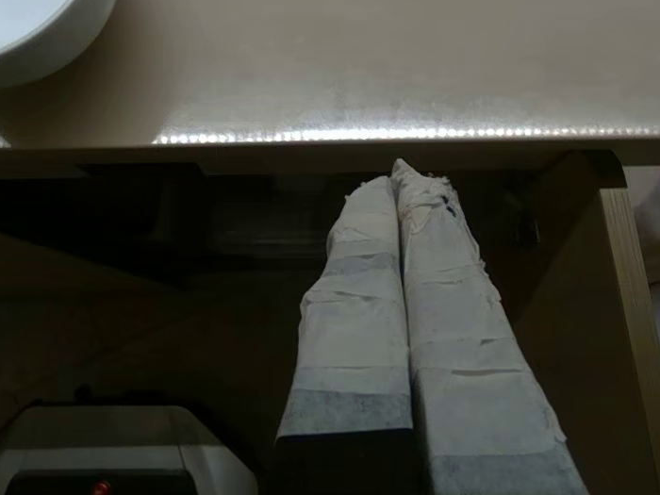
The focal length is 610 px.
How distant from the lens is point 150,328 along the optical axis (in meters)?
1.170

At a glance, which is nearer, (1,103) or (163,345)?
(1,103)

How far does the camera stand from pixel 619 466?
1.073 ft

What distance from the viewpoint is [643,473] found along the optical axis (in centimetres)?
30.3

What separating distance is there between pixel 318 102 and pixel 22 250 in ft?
1.269

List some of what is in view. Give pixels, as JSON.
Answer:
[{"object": "cabinet", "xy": [24, 260]}]

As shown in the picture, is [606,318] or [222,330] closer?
[606,318]

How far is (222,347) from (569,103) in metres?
0.984

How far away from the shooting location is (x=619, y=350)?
309mm

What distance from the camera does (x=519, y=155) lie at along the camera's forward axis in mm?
287

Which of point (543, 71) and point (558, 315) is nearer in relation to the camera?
point (543, 71)

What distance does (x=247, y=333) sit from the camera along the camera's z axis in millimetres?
1173

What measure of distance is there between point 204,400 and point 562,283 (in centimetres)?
91.7

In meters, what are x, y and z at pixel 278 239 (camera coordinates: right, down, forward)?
(-0.078, -0.013, 0.932)

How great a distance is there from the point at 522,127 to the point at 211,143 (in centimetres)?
13.9

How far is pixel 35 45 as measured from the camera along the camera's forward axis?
211mm

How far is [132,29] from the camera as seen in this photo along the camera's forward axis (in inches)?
10.84

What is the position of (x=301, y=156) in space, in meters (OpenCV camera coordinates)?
(-0.013, -0.042, 0.284)
